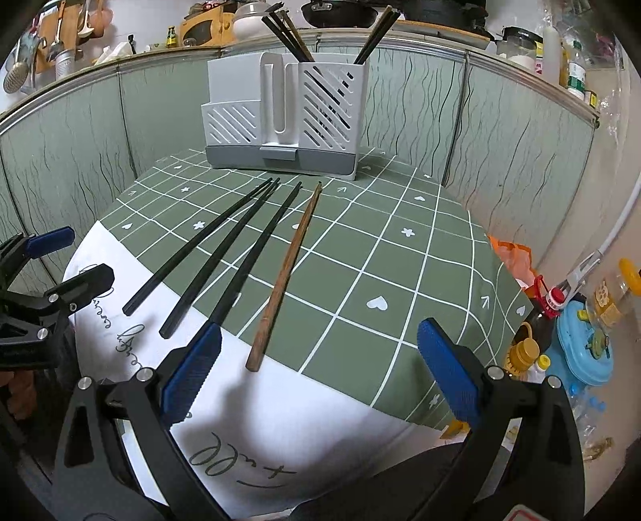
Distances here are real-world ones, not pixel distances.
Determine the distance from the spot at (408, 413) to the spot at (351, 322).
0.075 m.
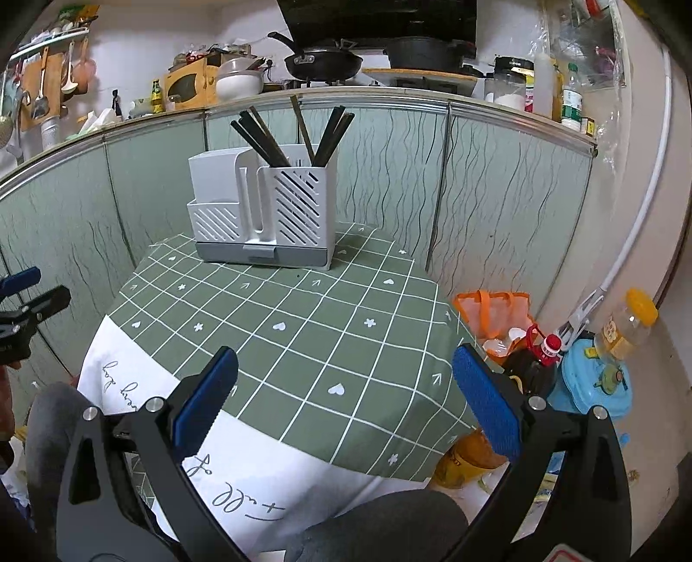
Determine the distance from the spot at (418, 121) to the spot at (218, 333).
0.673 m.
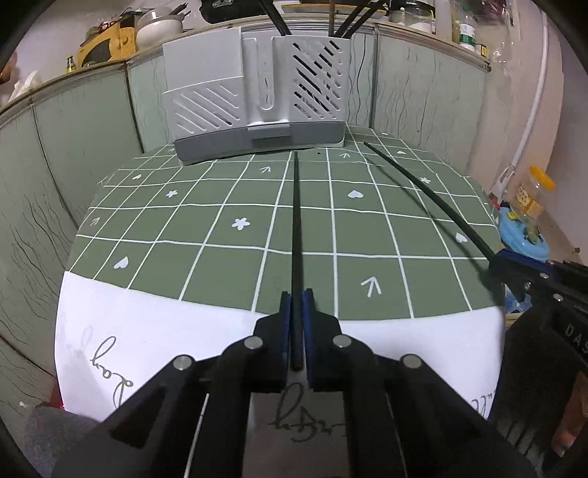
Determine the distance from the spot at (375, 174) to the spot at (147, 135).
0.907 m.
